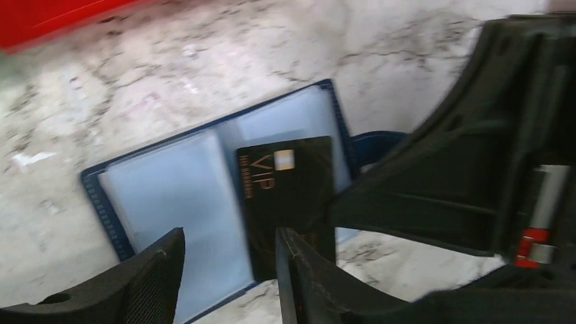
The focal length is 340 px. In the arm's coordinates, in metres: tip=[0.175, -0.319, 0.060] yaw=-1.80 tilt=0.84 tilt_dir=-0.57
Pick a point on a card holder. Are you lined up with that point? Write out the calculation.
Card holder: at (177, 188)
Where the gripper would land if it went straight down: (203, 217)
Gap right in the image ~ -0.013 m
Gap up in the image ~ 0.016 m
Image right, in the arm's axes = (cos(yaw), sin(yaw)) = (cos(-1.80), sin(-1.80)) = (-0.227, -0.974)
Image up, in the arm's axes = (-sin(yaw), cos(yaw)) = (0.974, -0.227)
Move = gap right * image right + gap up * image up = -0.013 * (-0.227, -0.974) + 0.016 * (0.974, -0.227) = (0.019, 0.009) m
Goal = tip + move = (0.175, -0.319) + (0.019, 0.009) = (0.194, -0.310) m
Length of the move = sqrt(0.019**2 + 0.009**2) = 0.021 m
Lined up (within 0.02 m)? 0.021 >= 0.02, so no
